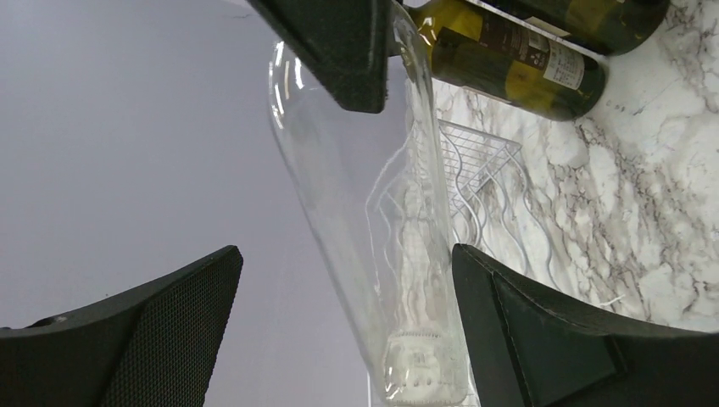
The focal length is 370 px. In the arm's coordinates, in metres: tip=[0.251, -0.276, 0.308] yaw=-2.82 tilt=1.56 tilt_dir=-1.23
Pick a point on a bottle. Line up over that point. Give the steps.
Bottle: at (493, 57)
Going straight down, the gripper lands: right of the image
Gap right in the image ~ 0.000 m
Gap up in the image ~ 0.243 m
Image right, in the arm's axes = (cos(yaw), sin(yaw)) = (cos(-2.82), sin(-2.82)) = (-0.949, -0.316)
Image up, in the arm's axes = (-sin(yaw), cos(yaw)) = (0.316, -0.949)
Move = gap right * image right + gap up * image up = 0.000 * (-0.949, -0.316) + 0.243 * (0.316, -0.949) = (0.077, -0.231) m
Goal = tip + move = (0.251, -0.276) + (0.077, -0.231) = (0.328, -0.507) m
Length of the move = sqrt(0.077**2 + (-0.231)**2) = 0.243 m
Lined up to begin with (within 0.02 m)? 0.243 >= 0.02, so no
